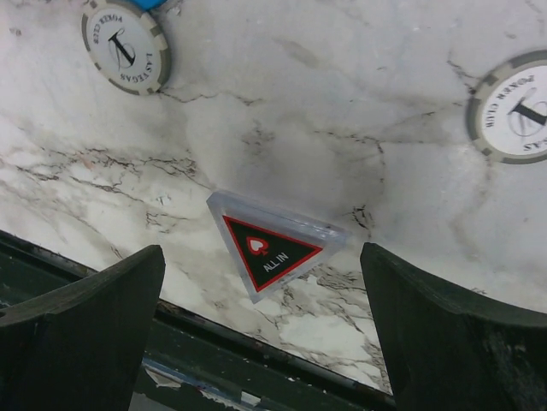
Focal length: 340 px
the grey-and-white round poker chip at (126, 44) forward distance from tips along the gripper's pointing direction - 64 mm.
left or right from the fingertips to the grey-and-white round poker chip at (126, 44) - Left.
